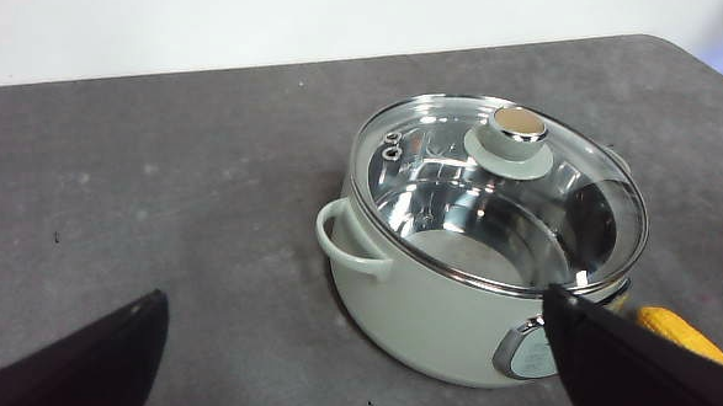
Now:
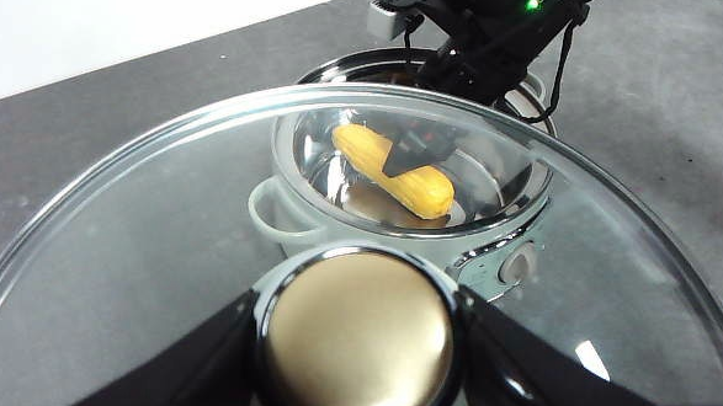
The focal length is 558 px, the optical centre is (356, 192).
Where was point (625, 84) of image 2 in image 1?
[697, 190]
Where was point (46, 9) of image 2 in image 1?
[149, 4]
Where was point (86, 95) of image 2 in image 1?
[165, 92]
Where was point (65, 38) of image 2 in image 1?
[159, 36]
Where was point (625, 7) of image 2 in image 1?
[703, 117]
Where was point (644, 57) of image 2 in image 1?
[719, 168]
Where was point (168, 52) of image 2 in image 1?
[249, 69]
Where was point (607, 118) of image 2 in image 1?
[677, 220]
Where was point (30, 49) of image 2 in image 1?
[123, 39]
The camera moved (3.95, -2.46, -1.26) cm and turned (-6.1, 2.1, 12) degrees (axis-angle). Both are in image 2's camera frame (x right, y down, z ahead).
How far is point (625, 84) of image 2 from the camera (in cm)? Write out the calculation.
In image 1: (697, 190)
Lens distortion: small
Without the rotation = (697, 190) rotated by (6.1, -2.1, -12) degrees = (660, 63)
Disparity in x = 660 - 625 = 35 px
Pixels from centre = 660 - 356 = 304 px
Depth = (focal length * move right - pixels from centre * move ahead) / disparity = (558 * 3.95 - 304 * (-1.26)) / 35 = (2204.1 - (-383.04)) / 35 = 2587.14 / 35 = 73.9 cm
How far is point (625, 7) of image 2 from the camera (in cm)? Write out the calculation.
In image 1: (703, 117)
Lens distortion: small
Without the rotation = (703, 117) rotated by (6.1, -2.1, -12) degrees = (655, -11)
Disparity in x = 655 - 625 = 30 px
Pixels from centre = 655 - 356 = 299 px
Depth = (focal length * move right - pixels from centre * move ahead) / disparity = (558 * 3.95 - 299 * (-1.26)) / 30 = (2204.1 - (-376.74)) / 30 = 2580.84 / 30 = 86.0 cm
